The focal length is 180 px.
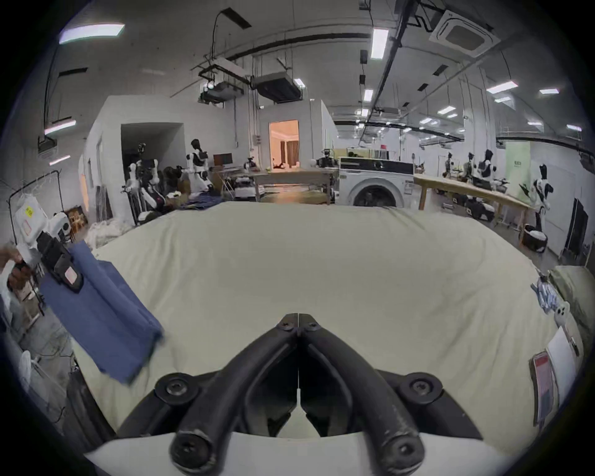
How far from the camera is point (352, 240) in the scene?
1.723ft

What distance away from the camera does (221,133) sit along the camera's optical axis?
4922 mm

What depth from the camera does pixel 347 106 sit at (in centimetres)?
662.6

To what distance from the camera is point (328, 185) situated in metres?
1.479

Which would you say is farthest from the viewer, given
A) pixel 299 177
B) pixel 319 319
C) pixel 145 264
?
pixel 299 177

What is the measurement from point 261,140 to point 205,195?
12.643 ft

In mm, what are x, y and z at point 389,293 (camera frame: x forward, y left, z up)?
(307, -181, -109)

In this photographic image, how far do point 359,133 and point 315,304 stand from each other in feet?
28.760

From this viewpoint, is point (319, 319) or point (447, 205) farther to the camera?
point (447, 205)

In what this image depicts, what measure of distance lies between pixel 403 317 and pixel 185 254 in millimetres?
578

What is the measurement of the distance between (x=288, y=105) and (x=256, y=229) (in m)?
6.490

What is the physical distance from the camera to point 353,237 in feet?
1.783

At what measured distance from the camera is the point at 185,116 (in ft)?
11.459

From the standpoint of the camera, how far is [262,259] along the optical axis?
17.55 inches

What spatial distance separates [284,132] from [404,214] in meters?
6.740

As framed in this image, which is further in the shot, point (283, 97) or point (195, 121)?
point (283, 97)

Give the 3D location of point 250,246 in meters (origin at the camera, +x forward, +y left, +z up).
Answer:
(0.516, 0.139, -0.025)

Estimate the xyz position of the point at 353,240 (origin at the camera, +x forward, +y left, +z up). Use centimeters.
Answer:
(52.9, -17.4, -0.7)

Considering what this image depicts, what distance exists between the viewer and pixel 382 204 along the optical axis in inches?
50.07

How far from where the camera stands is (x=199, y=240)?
56.7 cm

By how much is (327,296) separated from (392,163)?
1211 mm

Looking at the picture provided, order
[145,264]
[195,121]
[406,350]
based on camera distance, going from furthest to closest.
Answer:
1. [195,121]
2. [145,264]
3. [406,350]

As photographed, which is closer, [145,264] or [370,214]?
[145,264]
